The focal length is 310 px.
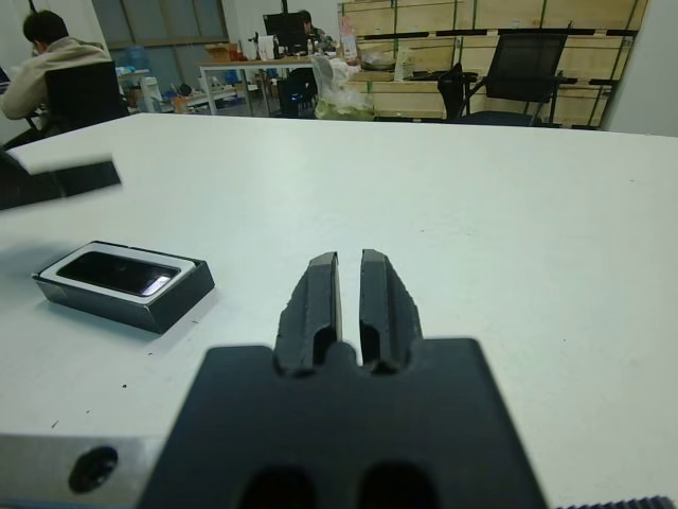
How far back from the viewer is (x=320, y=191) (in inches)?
13.91

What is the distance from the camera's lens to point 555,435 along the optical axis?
0.129 m

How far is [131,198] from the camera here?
0.363 metres

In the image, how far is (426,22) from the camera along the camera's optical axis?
8.157ft

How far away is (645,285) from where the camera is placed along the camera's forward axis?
0.656ft

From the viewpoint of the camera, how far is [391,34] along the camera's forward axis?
2.653 m

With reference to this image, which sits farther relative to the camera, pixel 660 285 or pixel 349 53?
pixel 349 53

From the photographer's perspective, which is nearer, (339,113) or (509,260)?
(509,260)

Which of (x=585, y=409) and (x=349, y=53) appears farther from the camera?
(x=349, y=53)

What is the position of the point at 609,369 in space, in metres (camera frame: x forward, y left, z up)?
(0.153, -0.128, -0.048)

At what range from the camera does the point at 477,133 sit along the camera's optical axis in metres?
0.520

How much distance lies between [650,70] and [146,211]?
2771mm

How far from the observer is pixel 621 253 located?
0.229 metres

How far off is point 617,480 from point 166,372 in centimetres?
20.3

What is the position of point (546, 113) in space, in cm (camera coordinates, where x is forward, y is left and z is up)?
(207.6, -130.3, 105.1)

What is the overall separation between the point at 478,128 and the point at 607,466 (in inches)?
21.40

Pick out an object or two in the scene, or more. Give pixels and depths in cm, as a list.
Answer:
- box (159, 309): 18.1 cm
- seated person (54, 54): 160.4 cm

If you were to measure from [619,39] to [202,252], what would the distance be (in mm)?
2853
